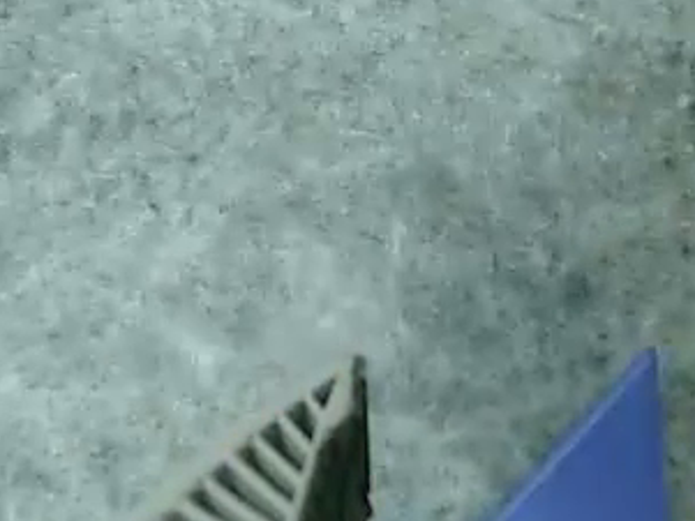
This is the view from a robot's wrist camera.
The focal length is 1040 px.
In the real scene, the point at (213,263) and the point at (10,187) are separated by 37 mm, point to point.
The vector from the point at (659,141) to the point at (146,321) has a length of 93 mm.
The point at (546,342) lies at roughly 175 mm from the camera.
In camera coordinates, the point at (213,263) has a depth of 181 mm.
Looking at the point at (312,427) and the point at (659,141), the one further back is the point at (659,141).
